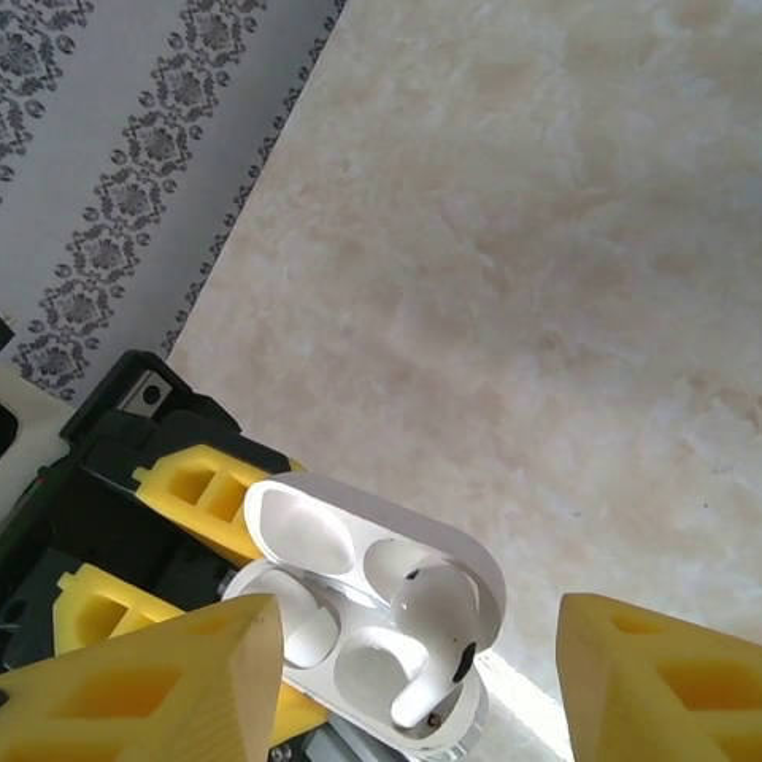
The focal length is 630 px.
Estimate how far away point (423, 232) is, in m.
0.488
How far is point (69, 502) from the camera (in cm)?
16.3
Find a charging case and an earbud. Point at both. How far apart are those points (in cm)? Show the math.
Charging case: at (346, 543), depth ≈ 12.5 cm
Earbud: at (435, 599), depth ≈ 10.9 cm
Gap in the image plane ≈ 1.8 cm
Depth gap = 12.5 − 10.9 = 1.6 cm
Distance = √(gap in the image plane² + depth gap²) = √(1.8² + 1.6²) = 2.4 cm
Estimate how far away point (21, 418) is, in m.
0.174
